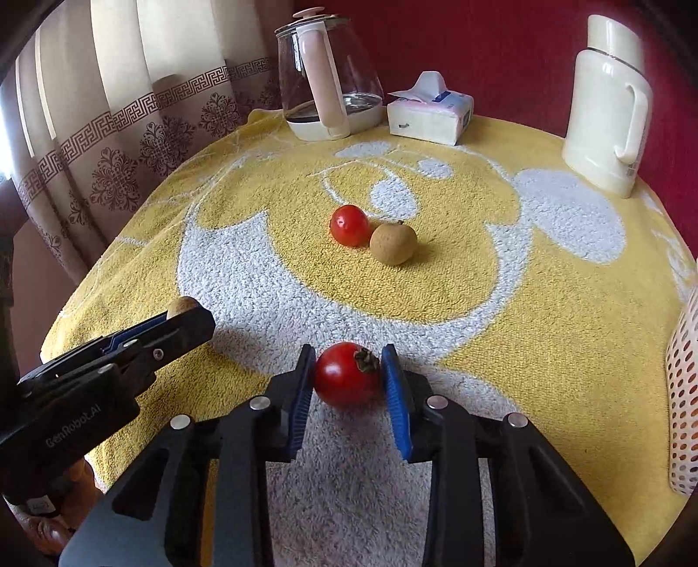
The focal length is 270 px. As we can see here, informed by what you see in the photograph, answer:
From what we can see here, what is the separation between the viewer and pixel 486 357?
11.9 centimetres

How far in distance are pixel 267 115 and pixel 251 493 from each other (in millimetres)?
509

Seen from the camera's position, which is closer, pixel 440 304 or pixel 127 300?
pixel 440 304

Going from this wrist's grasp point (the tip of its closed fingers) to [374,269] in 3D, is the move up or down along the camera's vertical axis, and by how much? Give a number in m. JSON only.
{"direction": "up", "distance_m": 0.047}

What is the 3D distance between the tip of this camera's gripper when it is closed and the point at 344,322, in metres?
0.024

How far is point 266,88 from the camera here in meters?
0.660

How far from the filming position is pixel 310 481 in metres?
0.094

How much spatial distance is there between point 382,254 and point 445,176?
11.8 centimetres

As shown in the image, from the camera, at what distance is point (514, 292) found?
139mm

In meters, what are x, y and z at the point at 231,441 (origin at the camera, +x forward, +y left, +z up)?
(0.060, 0.031, -0.043)

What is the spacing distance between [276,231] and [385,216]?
88 mm

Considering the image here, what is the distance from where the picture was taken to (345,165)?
0.833ft

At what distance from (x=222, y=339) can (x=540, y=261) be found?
0.216m

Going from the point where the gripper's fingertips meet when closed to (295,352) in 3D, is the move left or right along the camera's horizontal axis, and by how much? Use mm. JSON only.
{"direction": "left", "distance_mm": 28}

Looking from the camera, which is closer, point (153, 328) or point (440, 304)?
point (153, 328)

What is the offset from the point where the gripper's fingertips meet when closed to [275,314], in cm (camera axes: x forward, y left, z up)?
(2.7, 4.3, 2.0)

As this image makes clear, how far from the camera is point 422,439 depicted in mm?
67

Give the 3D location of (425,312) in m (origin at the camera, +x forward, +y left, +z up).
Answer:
(0.142, -0.044, -0.014)

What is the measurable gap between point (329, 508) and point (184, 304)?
123 mm

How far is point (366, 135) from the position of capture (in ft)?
1.047

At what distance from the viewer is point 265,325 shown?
0.499 feet

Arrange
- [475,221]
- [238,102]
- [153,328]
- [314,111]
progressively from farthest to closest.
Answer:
[238,102] > [314,111] > [475,221] > [153,328]

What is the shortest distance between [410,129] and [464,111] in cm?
8.1

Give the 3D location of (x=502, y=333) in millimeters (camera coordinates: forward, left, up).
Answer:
(125, -84, -25)

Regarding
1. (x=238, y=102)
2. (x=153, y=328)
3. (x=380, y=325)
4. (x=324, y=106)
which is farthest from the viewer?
(x=238, y=102)

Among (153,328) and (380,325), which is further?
(380,325)

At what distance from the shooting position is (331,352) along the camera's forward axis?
0.360ft
